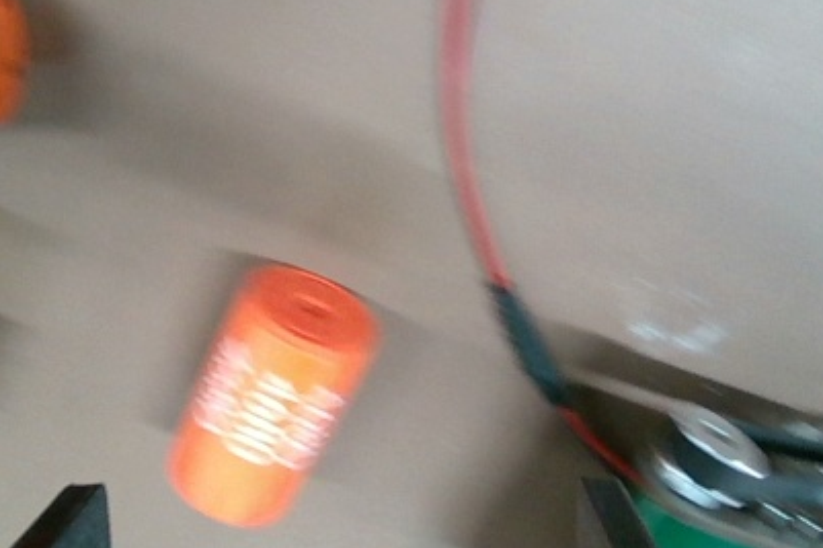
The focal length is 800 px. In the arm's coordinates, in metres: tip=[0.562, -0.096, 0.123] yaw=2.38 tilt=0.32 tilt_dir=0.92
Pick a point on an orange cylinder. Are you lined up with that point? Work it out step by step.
Orange cylinder: pixel (298, 337)
Going straight down, the gripper lands at: (353, 229)
Error right in the image ≈ -0.018 m
Error up in the image ≈ -0.017 m
Image right, in the arm's axes = (cos(yaw), sin(yaw)) = (cos(2.38), sin(2.38)) = (-0.724, 0.690)
Image up, in the arm's axes = (-sin(yaw), cos(yaw)) = (-0.690, -0.724)
Move = error right × image right + error up × image up = -0.018 × (-0.724, 0.690) + (-0.017) × (-0.690, -0.724) = (0.025, 0.000) m
Target = tip + move = (0.562, -0.096) + (0.025, 0.000) = (0.587, -0.096) m
Length of the move = √(0.025² + 0.000²) = 0.025 m
Lined up (within 0.02 m)? 0.025 ≥ 0.02, so no
